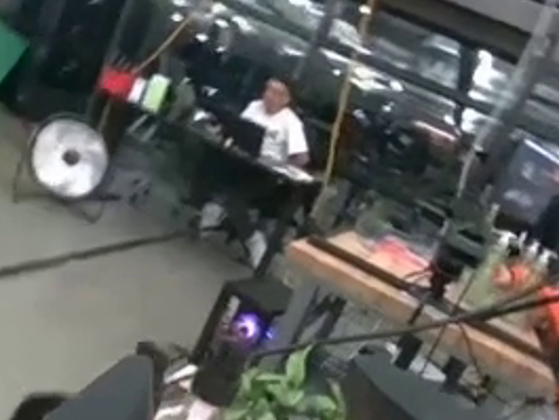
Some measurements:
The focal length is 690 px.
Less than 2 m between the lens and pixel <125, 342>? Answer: No
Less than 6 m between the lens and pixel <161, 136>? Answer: Yes
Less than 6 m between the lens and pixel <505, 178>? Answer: Yes
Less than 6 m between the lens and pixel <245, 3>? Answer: Yes
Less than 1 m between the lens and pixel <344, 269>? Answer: No
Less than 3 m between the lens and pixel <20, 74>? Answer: No
